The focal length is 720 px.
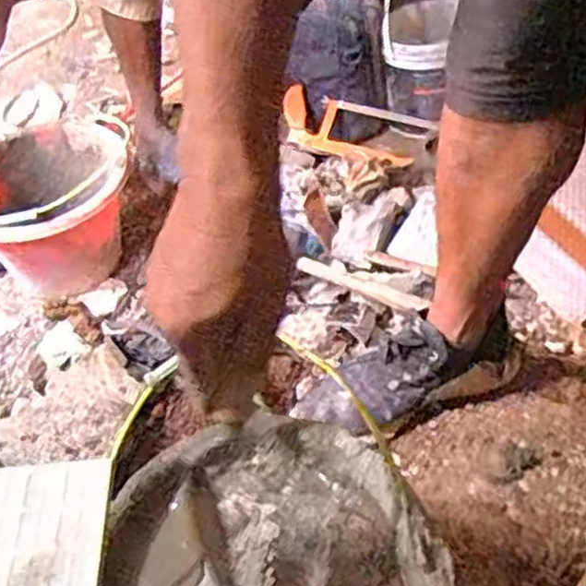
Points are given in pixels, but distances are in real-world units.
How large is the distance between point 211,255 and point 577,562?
551mm

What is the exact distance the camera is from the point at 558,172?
0.72 m

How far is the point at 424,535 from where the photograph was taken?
52.8 cm

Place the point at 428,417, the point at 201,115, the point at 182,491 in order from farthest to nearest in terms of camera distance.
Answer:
the point at 428,417 > the point at 182,491 > the point at 201,115

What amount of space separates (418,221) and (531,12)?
0.57m

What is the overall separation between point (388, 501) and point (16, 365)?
27.82 inches

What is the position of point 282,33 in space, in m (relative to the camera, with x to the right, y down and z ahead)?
(-0.007, -0.142, 0.393)

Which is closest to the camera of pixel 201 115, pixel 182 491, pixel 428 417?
pixel 201 115

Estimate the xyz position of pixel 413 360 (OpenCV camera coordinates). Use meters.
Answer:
(0.132, 0.076, 0.849)

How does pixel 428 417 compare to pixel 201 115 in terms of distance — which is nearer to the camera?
pixel 201 115

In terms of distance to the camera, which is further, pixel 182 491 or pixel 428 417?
pixel 428 417

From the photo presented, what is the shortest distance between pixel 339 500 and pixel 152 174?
2.870 ft

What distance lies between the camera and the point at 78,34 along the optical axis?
1850mm

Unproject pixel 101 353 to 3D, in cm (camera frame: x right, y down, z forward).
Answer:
(-25.0, 7.8, 90.8)

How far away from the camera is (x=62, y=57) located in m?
1.78

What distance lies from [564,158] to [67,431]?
0.60 meters

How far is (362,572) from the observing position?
585 mm

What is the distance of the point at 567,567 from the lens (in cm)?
74.5

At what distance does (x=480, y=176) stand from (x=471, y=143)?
36 millimetres

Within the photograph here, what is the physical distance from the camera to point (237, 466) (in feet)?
2.15

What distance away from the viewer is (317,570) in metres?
0.60

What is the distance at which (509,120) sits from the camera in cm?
67.2
